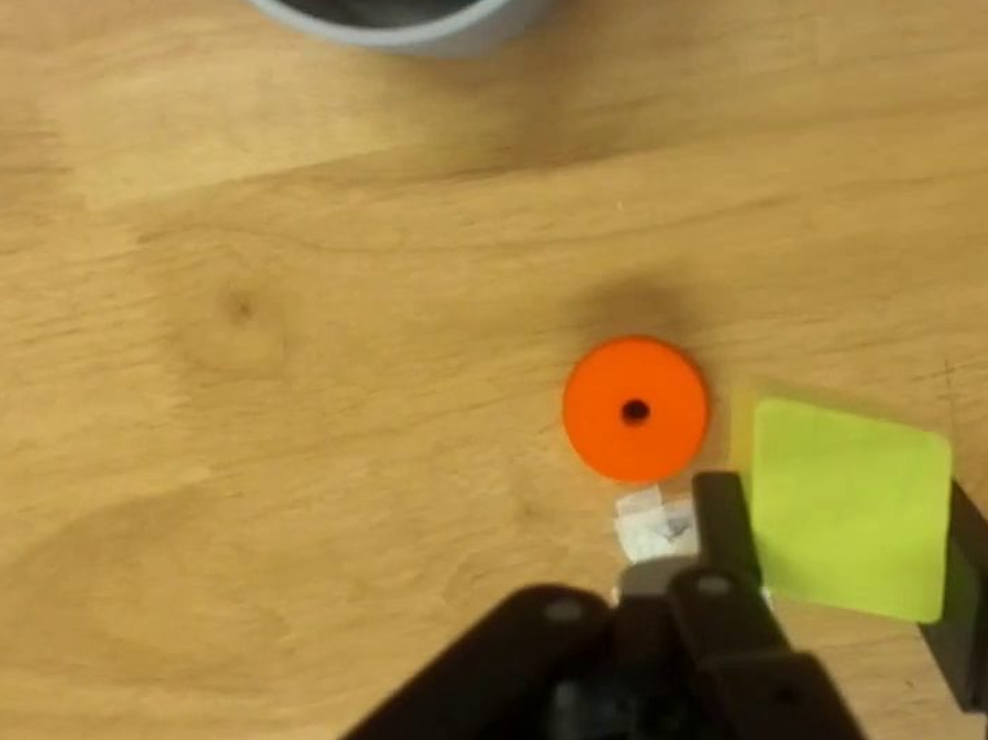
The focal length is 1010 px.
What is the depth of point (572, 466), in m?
0.277
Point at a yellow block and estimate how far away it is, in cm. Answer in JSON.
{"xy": [851, 511], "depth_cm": 14.7}
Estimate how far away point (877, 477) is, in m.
0.146
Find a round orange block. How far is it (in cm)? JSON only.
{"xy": [635, 436], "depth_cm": 26.2}
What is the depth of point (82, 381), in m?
0.278
